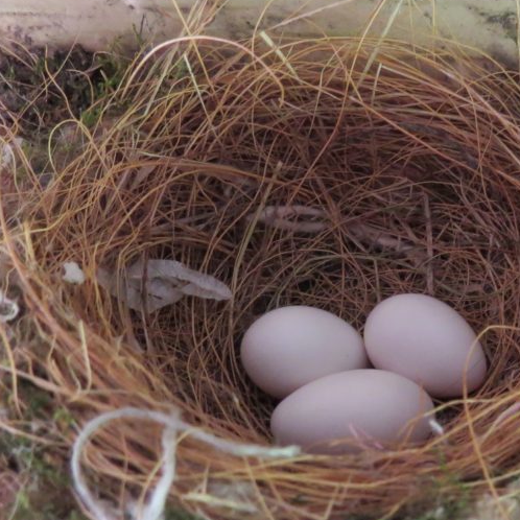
how long is the thing, the egg at x=352, y=414 About 19 millimeters, I think.
What's farther from the viewpoint: the egg at x=352, y=414 or the white string at x=166, y=466? Probably the egg.
